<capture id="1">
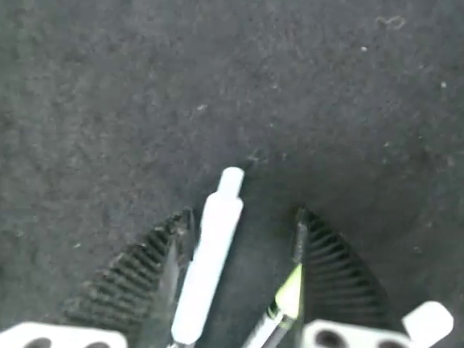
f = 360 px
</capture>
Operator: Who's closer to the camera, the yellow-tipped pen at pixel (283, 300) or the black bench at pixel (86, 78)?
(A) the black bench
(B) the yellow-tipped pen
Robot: A
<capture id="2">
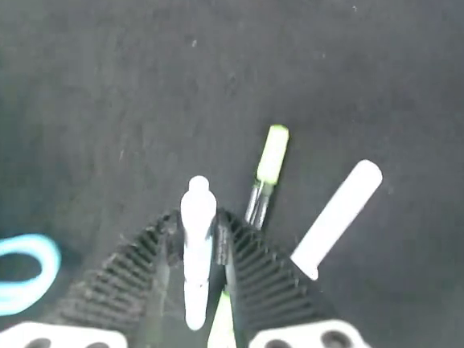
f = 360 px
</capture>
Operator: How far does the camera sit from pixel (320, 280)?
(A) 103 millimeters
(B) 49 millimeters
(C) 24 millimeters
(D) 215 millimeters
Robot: D
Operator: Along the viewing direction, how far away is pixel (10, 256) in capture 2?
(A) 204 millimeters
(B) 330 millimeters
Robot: A
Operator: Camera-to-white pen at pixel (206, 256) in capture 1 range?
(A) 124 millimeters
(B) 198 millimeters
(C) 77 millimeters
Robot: A
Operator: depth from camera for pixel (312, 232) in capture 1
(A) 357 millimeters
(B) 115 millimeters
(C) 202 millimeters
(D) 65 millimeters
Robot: B
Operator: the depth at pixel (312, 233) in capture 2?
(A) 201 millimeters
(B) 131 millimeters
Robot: A
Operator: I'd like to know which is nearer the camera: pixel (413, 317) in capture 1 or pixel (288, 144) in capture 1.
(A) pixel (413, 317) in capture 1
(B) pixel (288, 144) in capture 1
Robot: B
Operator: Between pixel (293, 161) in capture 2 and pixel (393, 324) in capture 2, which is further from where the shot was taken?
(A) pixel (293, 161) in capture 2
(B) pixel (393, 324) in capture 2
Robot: B
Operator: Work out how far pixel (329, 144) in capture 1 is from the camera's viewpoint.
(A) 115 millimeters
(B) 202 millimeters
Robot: A
